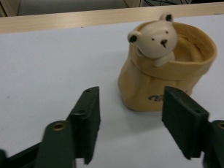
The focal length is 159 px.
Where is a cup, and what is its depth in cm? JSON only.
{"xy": [166, 77], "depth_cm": 13.5}
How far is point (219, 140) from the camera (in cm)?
5.8
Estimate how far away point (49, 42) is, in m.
0.248
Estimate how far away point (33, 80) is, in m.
0.197
